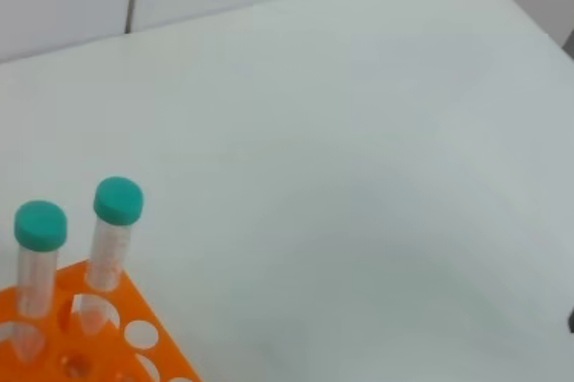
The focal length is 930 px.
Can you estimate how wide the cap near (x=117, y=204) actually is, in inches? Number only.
0.7

